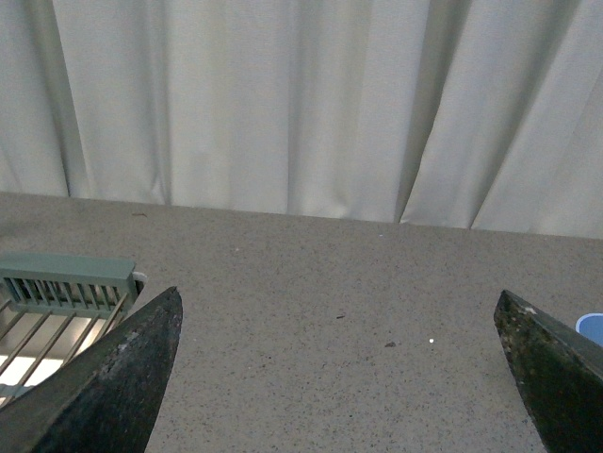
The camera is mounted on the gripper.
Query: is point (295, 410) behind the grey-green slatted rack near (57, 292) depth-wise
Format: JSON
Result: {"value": false}
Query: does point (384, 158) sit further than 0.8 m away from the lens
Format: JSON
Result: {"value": false}
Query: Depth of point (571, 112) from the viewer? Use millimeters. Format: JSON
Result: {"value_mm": 525}
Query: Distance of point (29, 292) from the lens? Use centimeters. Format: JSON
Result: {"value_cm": 49.9}
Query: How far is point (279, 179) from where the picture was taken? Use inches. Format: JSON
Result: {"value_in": 24.8}
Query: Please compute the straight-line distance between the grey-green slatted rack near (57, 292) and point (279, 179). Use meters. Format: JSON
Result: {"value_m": 0.360}
